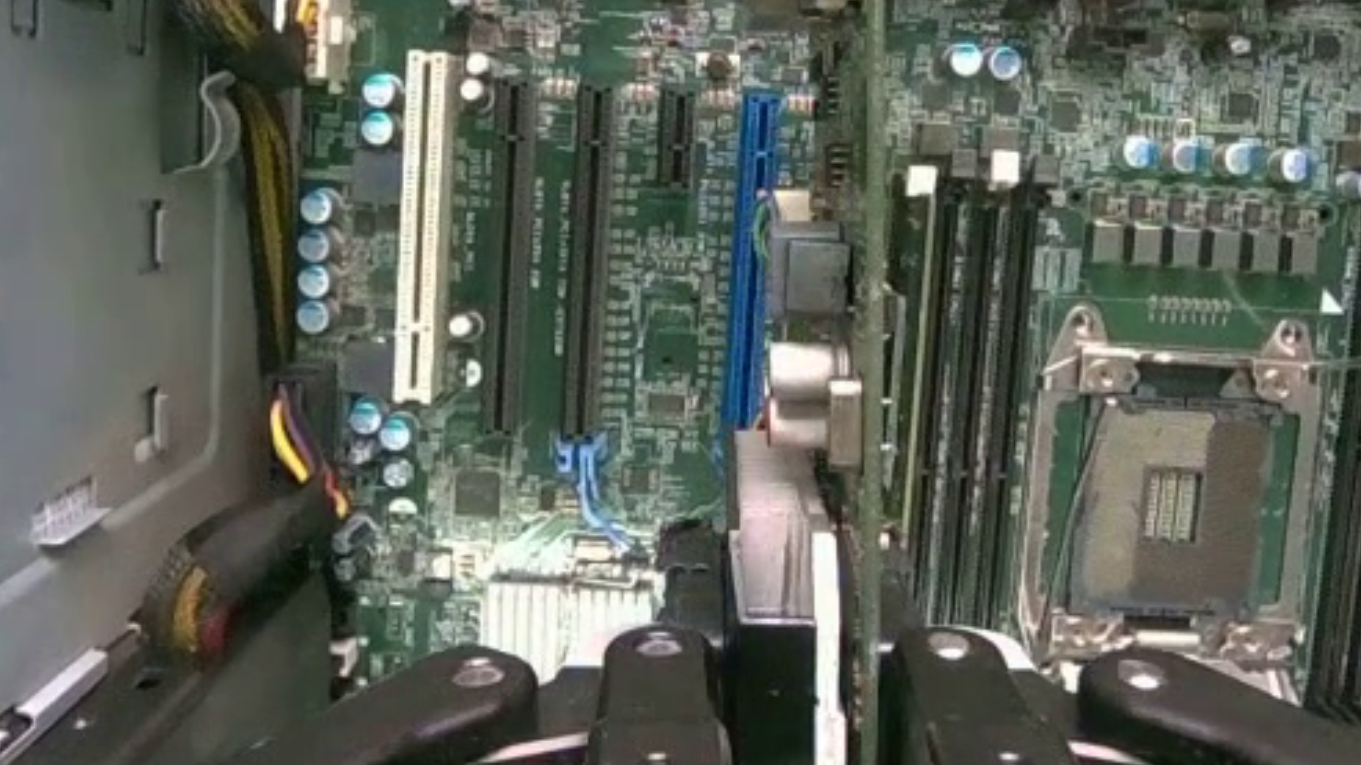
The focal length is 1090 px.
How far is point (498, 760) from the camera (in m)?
0.095
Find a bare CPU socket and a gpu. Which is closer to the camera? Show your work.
Bare CPU socket: pixel (1180, 495), depth ≈ 28.8 cm
Gpu: pixel (790, 481), depth ≈ 14.1 cm
Comparison: 14.1 < 28.8
Closer to the camera: gpu
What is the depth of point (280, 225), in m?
0.265
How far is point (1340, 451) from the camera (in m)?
0.286
